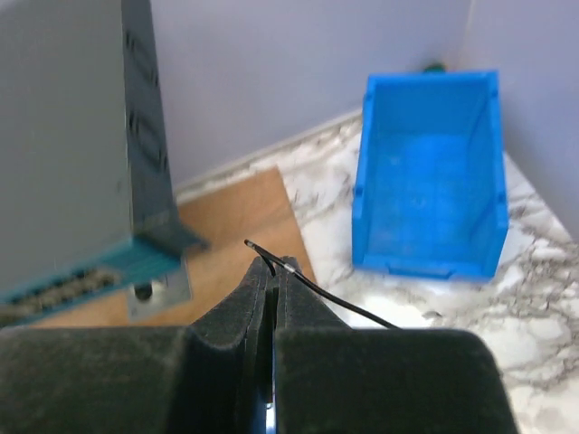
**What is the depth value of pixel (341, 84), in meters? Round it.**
0.53 meters

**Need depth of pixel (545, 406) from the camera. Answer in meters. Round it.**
0.37 meters

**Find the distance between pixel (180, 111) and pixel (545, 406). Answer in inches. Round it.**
22 inches

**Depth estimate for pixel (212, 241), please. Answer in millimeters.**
518 millimeters

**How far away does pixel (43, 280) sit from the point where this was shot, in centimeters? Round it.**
17 centimeters

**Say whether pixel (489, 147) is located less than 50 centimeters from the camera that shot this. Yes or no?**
yes

